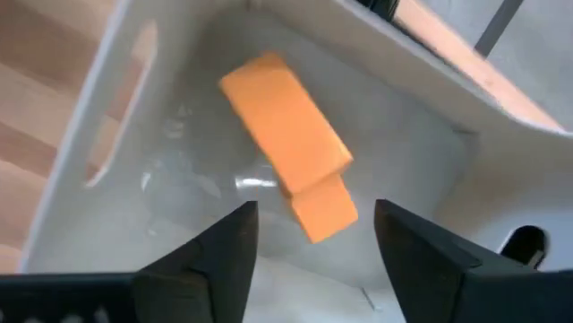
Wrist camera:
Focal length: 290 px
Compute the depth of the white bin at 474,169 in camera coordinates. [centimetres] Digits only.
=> 18.6
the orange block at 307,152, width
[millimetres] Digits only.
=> 32
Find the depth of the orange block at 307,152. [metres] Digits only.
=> 0.141
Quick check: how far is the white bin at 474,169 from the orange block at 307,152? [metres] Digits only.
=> 0.119
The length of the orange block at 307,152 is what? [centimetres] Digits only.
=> 6.4
